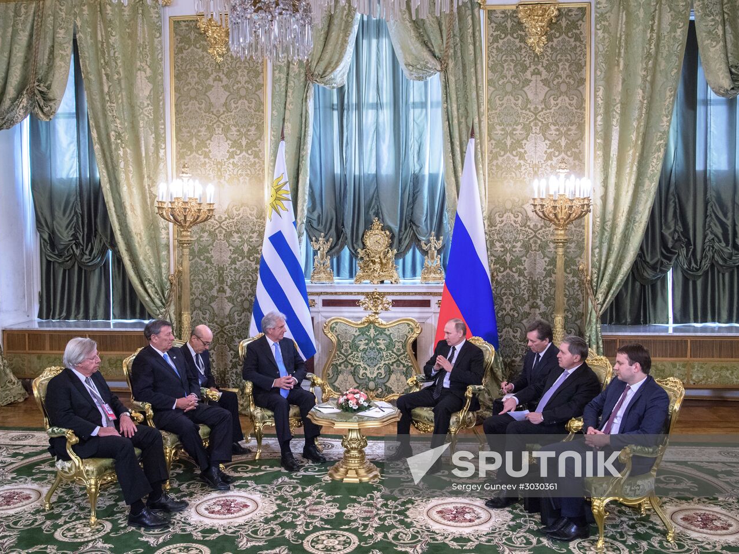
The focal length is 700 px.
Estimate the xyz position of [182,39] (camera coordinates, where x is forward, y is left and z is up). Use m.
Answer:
(7.81, 2.10, 2.67)

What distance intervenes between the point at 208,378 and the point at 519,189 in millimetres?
3859

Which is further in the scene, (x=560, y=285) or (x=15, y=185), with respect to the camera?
(x=15, y=185)

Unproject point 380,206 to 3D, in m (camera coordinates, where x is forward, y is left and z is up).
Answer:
(8.00, -0.13, 0.81)

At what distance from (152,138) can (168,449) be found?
3940mm

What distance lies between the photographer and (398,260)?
8141 mm

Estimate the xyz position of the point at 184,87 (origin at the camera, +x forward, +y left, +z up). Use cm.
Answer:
(783, 209, 213)

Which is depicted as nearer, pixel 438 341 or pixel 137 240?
pixel 438 341

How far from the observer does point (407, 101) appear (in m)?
7.93

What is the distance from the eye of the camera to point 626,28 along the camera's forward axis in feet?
24.2

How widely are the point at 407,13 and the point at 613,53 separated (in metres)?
2.21

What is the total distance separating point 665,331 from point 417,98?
3.76 metres

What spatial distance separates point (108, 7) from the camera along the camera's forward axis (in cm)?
770

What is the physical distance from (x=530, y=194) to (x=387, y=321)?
2.10m

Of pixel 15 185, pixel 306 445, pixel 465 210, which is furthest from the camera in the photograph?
pixel 15 185

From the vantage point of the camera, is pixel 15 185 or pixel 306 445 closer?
pixel 306 445

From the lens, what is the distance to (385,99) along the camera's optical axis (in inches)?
313

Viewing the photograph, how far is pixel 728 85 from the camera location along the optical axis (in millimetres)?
7269

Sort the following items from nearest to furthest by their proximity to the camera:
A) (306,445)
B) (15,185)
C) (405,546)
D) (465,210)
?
(405,546) < (306,445) < (465,210) < (15,185)

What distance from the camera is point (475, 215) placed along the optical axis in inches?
277

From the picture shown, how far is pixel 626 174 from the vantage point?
24.3ft

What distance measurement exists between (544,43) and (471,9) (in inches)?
33.6

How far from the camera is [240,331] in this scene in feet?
26.1
